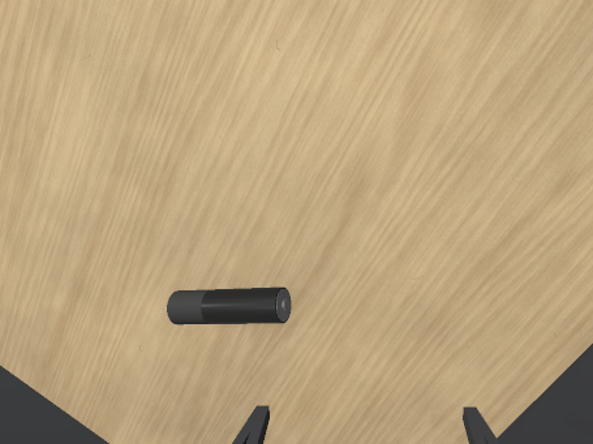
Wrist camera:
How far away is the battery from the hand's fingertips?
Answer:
Around 0.067 meters.
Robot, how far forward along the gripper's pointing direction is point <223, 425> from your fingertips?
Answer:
Around 0.050 meters.
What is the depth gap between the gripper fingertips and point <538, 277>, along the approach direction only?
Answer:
Around 0.019 meters.
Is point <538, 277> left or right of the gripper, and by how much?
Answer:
Right by 0.060 meters.
